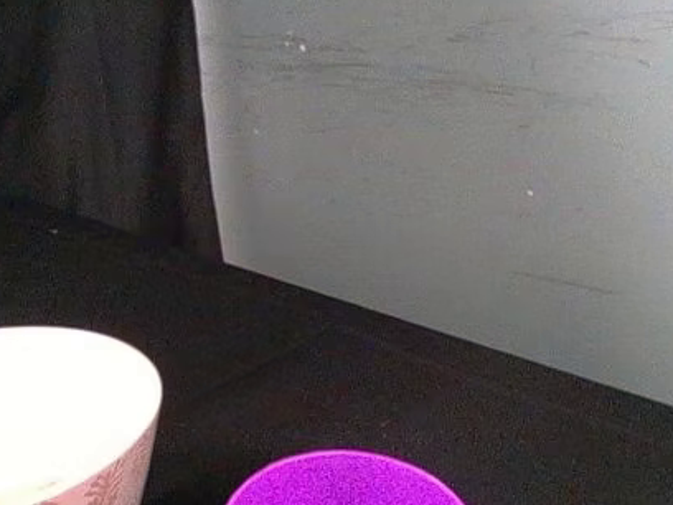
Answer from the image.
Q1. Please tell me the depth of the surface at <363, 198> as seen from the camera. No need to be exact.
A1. 85 centimeters

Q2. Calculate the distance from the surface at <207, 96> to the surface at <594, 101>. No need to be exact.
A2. 55 centimeters

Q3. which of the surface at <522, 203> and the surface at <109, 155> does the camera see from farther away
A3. the surface at <109, 155>

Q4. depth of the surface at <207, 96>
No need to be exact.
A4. 98 centimeters

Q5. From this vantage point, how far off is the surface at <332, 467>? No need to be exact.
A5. 16 centimeters

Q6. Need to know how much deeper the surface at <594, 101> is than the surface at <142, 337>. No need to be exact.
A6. 20 centimeters

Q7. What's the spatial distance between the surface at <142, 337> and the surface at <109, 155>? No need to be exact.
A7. 54 centimeters

